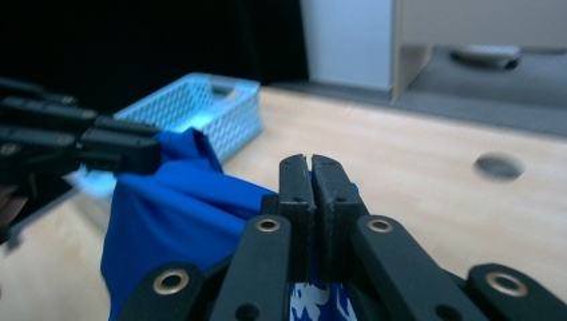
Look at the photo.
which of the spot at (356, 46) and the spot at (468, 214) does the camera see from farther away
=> the spot at (356, 46)
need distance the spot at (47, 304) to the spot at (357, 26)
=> about 146.0 centimetres
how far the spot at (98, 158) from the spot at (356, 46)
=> about 147.9 centimetres
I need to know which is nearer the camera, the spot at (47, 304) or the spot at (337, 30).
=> the spot at (47, 304)
